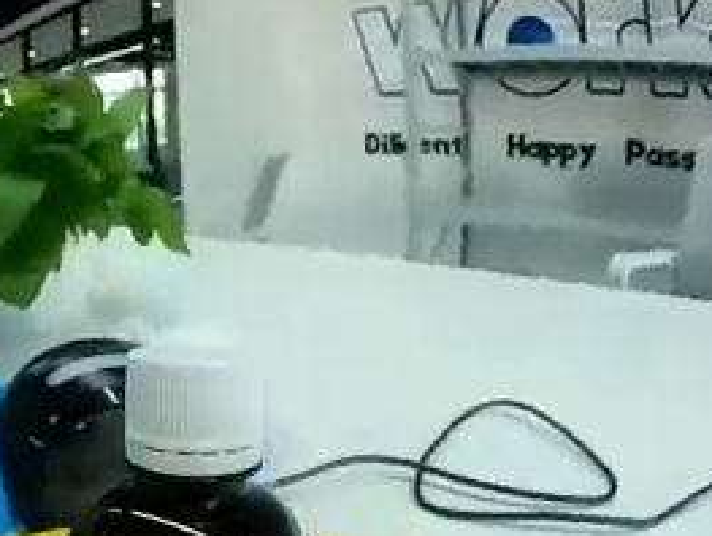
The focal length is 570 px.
farther item, the potted plant @ (17,182) vs the spot at (152,364): The potted plant @ (17,182)
3D distance between the potted plant @ (17,182) and the spot at (518,36): 2.3 m
larger camera distance the spot at (518,36) or the spot at (358,9): The spot at (358,9)
viewer distance to the spot at (277,101): 2.9 m
depth to the spot at (158,31): 3.9 m
